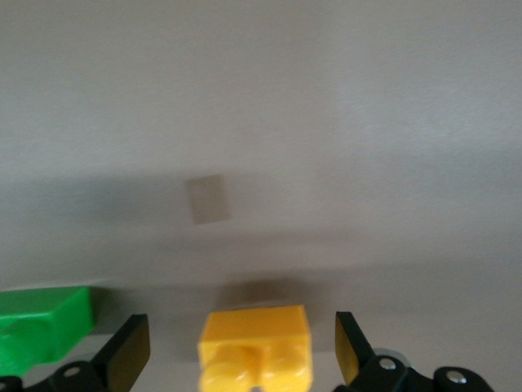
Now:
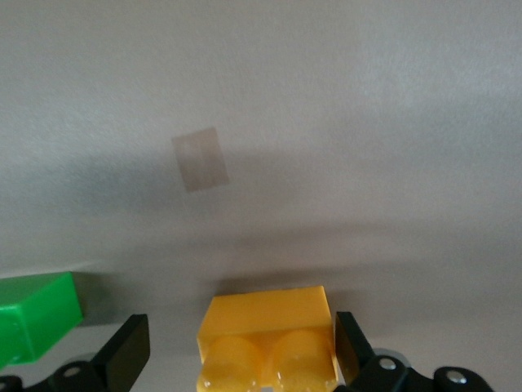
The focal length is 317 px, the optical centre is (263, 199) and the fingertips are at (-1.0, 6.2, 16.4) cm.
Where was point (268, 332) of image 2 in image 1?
[257, 342]
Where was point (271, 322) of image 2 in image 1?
[259, 334]
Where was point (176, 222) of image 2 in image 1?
[183, 247]
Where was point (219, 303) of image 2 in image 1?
[216, 317]
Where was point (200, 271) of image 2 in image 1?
[202, 285]
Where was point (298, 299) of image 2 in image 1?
[281, 315]
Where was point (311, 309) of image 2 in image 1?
[292, 324]
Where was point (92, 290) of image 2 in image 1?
[105, 302]
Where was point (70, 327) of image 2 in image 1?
[84, 334]
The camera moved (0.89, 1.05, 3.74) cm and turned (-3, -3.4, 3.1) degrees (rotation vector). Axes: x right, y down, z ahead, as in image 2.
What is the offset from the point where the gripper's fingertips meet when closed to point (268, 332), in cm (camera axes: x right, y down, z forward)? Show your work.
In image 1: (257, 342)
Lens distortion: small
Without the rotation = (257, 342) rotated by (3, 3.4, -3.1) degrees = (283, 322)
Disparity in x = 283 - 268 = 15 px
Pixels from centre = 283 - 263 = 20 px
Depth = (focal length * move right - pixels from centre * move ahead) / disparity = (317 * 0.89 - 20 * 3.74) / 15 = (282.13 - 74.8) / 15 = 207.33 / 15 = 13.8 cm
Right of the camera = (x - centre x) * depth / focal length = (268 - 263) * 13.8 / 317 = 0.2 cm
Down from the camera = (y - centre y) * depth / focal length = (332 - 199) * 13.8 / 317 = 5.8 cm
From the fingertips = (right, down, depth) - fingertips = (0.2, 5.8, 13.8) - (-1.0, 6.2, 16.4) = (1.2, -0.4, -2.6) cm
Between the fingers? maybe
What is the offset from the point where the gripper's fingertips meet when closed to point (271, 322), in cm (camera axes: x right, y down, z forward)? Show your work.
In image 1: (259, 334)
Lens distortion: small
Without the rotation = (259, 334) rotated by (3, 3.4, -3.1) degrees = (284, 315)
Disparity in x = 284 - 271 = 13 px
Pixels from centre = 284 - 263 = 21 px
Depth = (focal length * move right - pixels from centre * move ahead) / disparity = (317 * 0.89 - 21 * 3.74) / 13 = (282.13 - 78.54) / 13 = 203.59 / 13 = 15.7 cm
Right of the camera = (x - centre x) * depth / focal length = (271 - 263) * 15.7 / 317 = 0.4 cm
Down from the camera = (y - centre y) * depth / focal length = (322 - 199) * 15.7 / 317 = 6.1 cm
From the fingertips = (right, down, depth) - fingertips = (0.4, 6.1, 15.7) - (-1.0, 6.2, 16.4) = (1.4, -0.1, -0.7) cm
Between the fingers? yes
